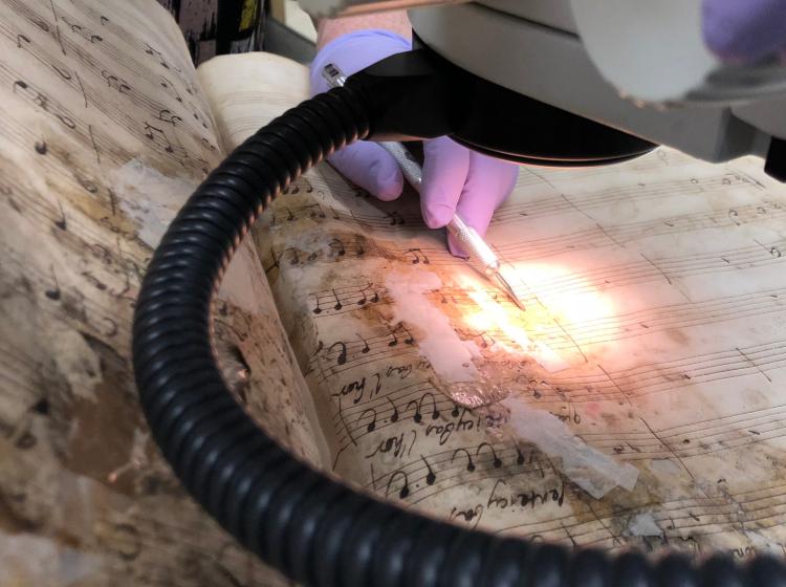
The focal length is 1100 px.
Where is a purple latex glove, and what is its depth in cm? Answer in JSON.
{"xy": [440, 154], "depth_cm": 71.4}
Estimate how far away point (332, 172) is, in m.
0.75
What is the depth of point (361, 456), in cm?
54.8
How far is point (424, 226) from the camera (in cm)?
72.2
